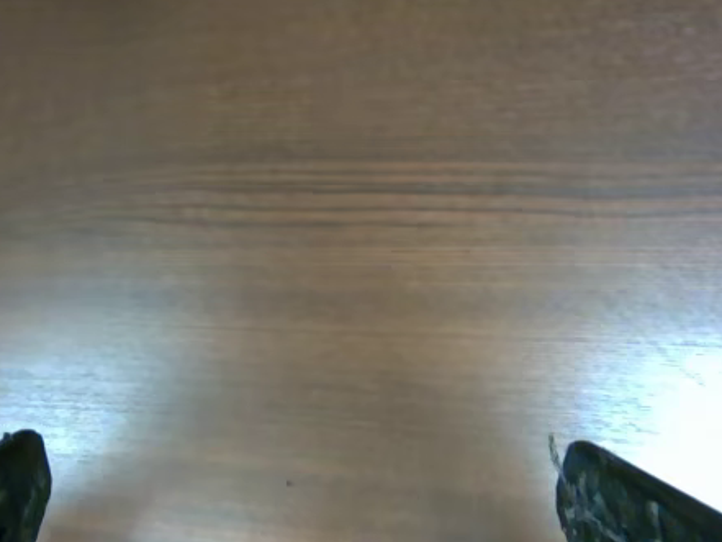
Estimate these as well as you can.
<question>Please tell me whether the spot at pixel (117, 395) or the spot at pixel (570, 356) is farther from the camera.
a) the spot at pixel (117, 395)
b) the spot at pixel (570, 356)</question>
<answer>a</answer>
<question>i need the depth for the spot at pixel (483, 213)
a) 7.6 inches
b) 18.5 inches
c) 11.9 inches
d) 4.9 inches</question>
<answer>c</answer>
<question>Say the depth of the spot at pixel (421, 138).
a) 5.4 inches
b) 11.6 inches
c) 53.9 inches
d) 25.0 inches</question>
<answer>b</answer>
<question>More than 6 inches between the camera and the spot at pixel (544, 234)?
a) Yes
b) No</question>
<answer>a</answer>
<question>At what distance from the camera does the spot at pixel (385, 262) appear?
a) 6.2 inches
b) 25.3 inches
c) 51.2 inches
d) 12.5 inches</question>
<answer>d</answer>
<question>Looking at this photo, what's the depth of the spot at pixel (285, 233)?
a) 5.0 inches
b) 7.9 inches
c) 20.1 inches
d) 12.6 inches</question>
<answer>d</answer>
